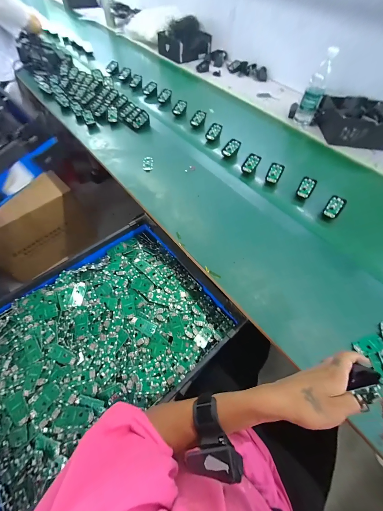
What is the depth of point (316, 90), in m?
0.729
